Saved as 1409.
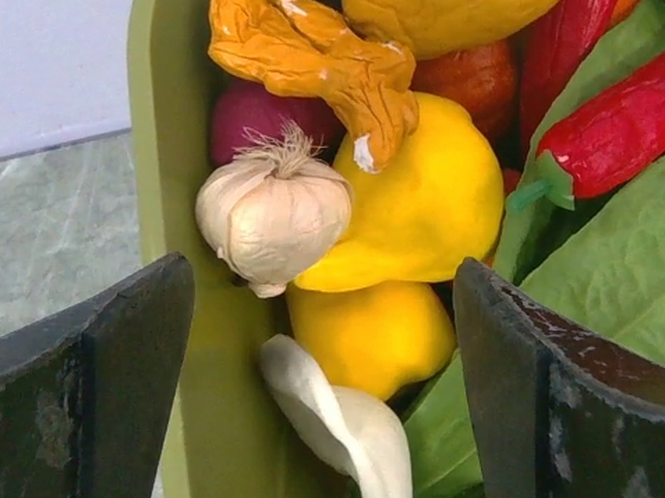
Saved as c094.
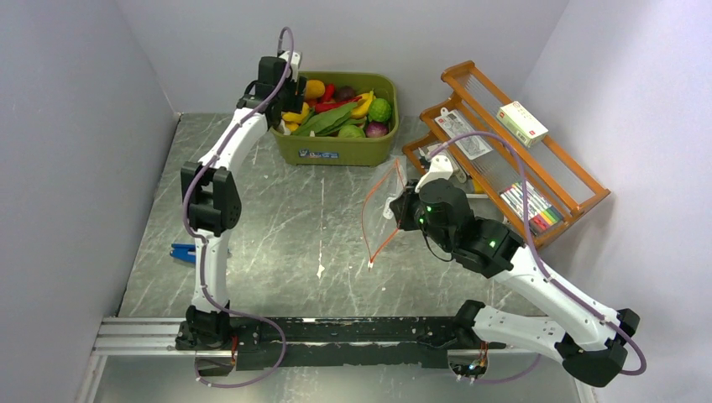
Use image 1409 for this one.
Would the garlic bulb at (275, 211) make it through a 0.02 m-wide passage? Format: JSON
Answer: {"estimate": false}
